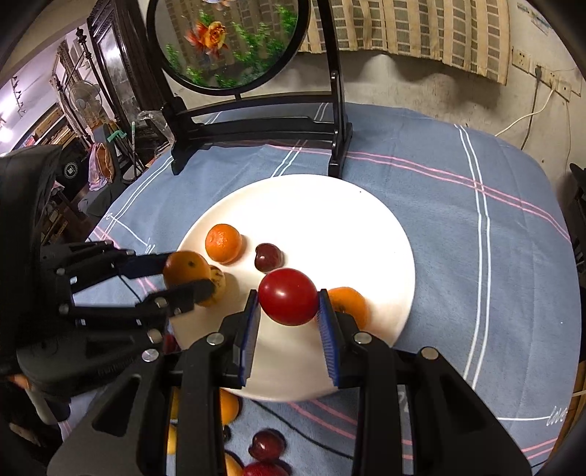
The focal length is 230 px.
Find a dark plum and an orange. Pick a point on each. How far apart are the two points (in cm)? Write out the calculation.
Dark plum: at (268, 257), depth ≈ 22.5 cm
Orange: at (185, 269), depth ≈ 14.4 cm
Difference across the image ≈ 5.1 cm
Depth difference = 22.5 - 14.4 = 8.1 cm
Straight-line distance = √(difference across the image² + depth difference²) = √(5.1² + 8.1²) = 9.6 cm
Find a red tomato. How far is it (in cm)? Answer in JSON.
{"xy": [288, 297], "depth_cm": 10.5}
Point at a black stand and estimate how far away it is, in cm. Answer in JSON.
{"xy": [256, 125], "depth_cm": 36.3}
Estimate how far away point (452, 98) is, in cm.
57.5
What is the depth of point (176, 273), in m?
0.143
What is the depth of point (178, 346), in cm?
20.6
